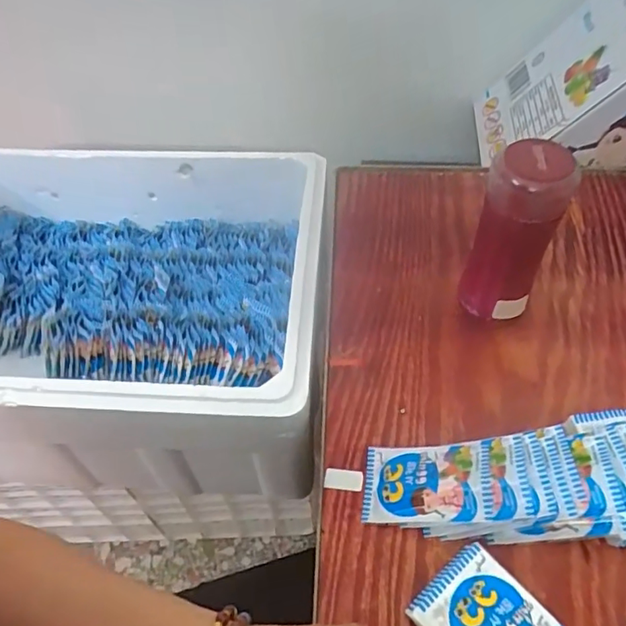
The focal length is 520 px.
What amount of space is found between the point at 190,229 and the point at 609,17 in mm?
645

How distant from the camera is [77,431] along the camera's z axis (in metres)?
0.519

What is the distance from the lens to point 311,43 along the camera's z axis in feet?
2.134

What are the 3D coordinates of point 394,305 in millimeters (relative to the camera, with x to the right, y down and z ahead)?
(90, -8, 569)

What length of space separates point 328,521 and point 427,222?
38.0cm

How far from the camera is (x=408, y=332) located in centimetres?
54.3

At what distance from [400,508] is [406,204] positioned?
39.2cm

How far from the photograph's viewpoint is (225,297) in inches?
28.40

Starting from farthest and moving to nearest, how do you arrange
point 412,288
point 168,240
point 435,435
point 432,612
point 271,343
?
point 168,240 → point 271,343 → point 412,288 → point 435,435 → point 432,612

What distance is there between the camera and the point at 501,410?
48.2 centimetres

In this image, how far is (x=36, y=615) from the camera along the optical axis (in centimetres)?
31.1

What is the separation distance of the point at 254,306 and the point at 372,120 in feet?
1.791

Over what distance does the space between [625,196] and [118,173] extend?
27.47 inches

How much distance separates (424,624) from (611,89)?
0.626 metres

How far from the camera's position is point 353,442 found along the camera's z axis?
1.530ft

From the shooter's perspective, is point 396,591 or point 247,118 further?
point 247,118

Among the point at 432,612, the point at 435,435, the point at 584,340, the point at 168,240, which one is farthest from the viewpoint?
the point at 168,240

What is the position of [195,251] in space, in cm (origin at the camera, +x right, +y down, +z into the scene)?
(-17.7, -9.3, 78.3)

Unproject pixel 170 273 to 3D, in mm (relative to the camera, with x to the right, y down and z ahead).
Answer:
(-207, -58, 758)

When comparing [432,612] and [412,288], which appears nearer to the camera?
[432,612]

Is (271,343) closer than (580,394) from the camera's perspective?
No

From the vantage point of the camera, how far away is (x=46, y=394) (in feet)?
1.601

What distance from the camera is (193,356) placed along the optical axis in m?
0.669
